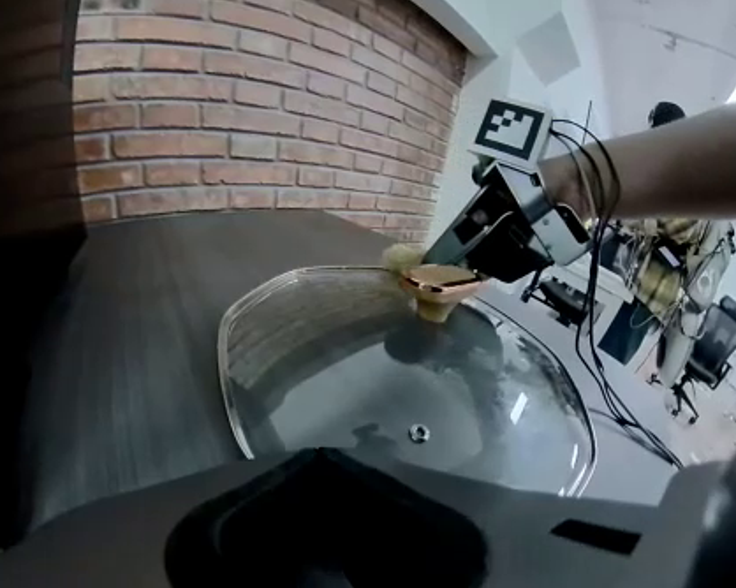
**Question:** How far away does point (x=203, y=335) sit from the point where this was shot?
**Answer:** 175 millimeters

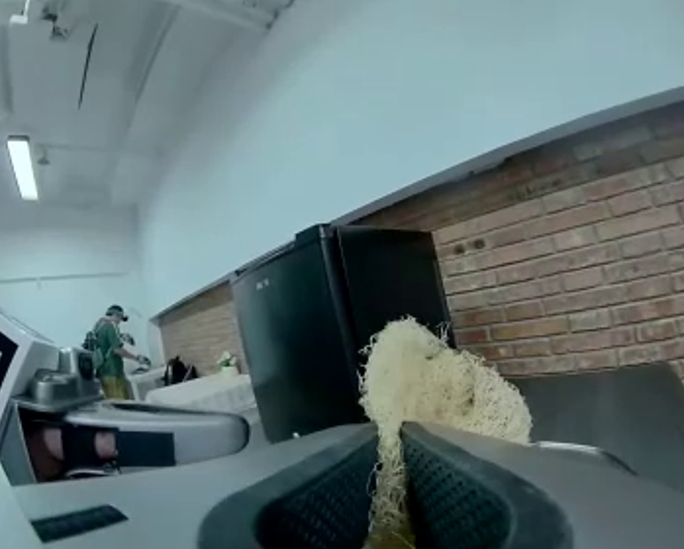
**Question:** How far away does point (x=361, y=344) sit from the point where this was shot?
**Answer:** 514 millimeters

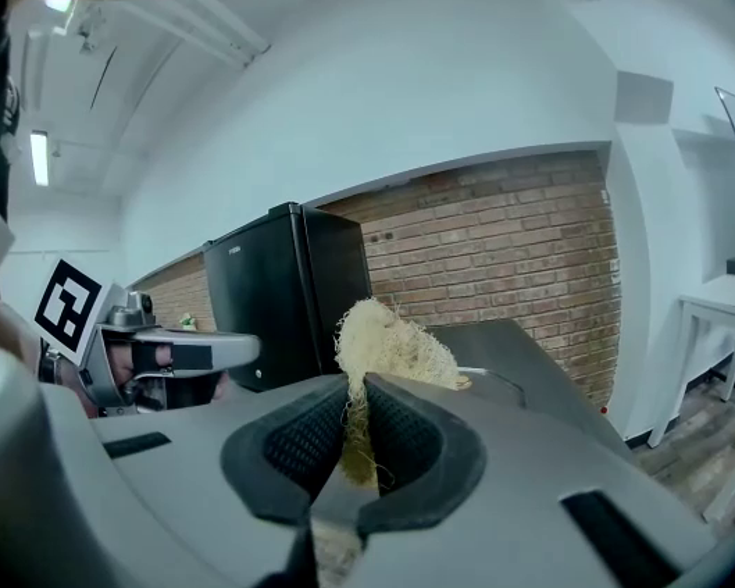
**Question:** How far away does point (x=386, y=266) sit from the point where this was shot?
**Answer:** 969 millimeters

